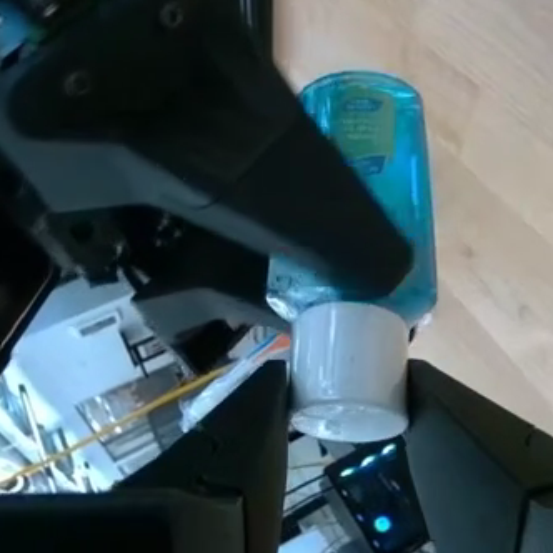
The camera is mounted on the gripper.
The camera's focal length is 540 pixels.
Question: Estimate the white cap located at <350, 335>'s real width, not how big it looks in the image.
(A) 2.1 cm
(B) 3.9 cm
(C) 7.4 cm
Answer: A

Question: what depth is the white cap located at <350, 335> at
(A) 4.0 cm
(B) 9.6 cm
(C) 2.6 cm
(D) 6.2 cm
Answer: B

